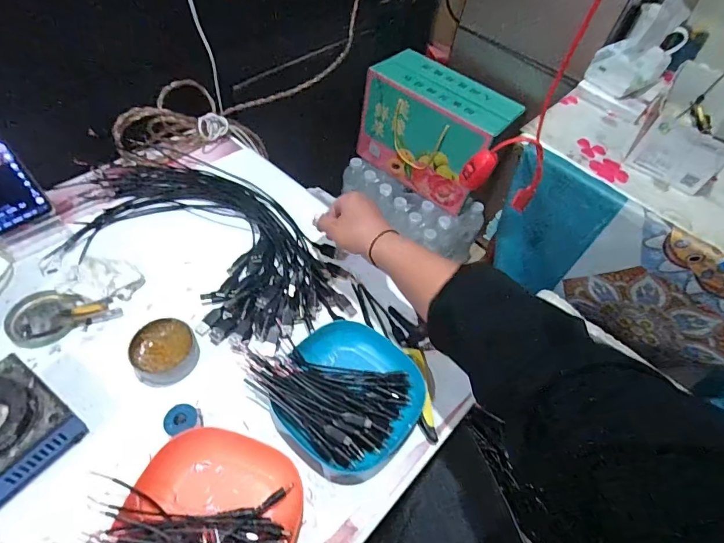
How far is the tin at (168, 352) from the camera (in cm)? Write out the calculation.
Endpoints: (128, 352), (199, 352)
Physical size ≈ 7.5 cm
Size in pixels = 199 - 128 = 71 px
Focal length ≈ 420 px
Depth = focal length × physical size / size in pixels = 420 × 7.5 / 71 = 44.4 cm
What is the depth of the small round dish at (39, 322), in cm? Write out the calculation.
Endpoints: (5, 333), (84, 299)
Physical size ≈ 9.4 cm
Size in pixels = √((84 - 5)² + (333 - 299)²) = 86 px
Depth = focal length × physical size / size in pixels = 420 × 9.4 / 86 = 45.9 cm
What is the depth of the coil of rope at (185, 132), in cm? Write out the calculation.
Endpoints: (115, 146), (259, 136)
Physical size ≈ 22.4 cm
Size in pixels = √((259 - 115)² + (146 - 136)²) = 144 px
Depth = focal length × physical size / size in pixels = 420 × 22.4 / 144 = 65.3 cm
